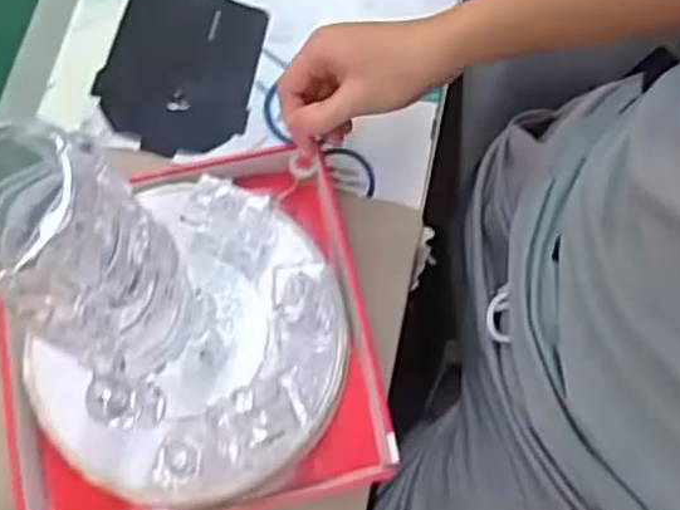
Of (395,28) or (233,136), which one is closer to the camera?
(395,28)

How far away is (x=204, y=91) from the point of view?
24.40 inches

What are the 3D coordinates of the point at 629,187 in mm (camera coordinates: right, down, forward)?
(151, -36, 415)

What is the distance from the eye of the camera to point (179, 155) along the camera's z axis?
604 millimetres

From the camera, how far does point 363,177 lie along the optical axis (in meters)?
0.61

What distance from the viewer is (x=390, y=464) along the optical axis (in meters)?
0.52

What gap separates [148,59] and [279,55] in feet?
0.34

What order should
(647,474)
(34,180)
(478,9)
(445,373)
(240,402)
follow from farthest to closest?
1. (445,373)
2. (478,9)
3. (240,402)
4. (647,474)
5. (34,180)

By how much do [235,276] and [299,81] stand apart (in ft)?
0.46

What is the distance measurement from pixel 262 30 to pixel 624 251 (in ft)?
1.20

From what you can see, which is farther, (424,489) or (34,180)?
(424,489)

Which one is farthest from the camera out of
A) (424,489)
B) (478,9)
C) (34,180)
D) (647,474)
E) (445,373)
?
(445,373)

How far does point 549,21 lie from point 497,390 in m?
0.24

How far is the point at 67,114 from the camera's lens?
608mm

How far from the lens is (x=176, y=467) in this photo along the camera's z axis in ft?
1.43

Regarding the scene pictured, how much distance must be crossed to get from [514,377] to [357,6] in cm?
33.2

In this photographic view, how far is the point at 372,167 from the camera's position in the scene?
61.3 centimetres

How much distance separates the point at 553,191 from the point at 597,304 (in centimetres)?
12.0

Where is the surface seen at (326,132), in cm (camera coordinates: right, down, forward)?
(-0.9, -8.3, 52.8)

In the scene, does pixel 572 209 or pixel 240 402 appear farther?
pixel 572 209

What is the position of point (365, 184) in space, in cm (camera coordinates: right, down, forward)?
(1.9, -5.6, 60.9)

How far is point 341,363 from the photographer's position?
548mm

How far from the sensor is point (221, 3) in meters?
0.64
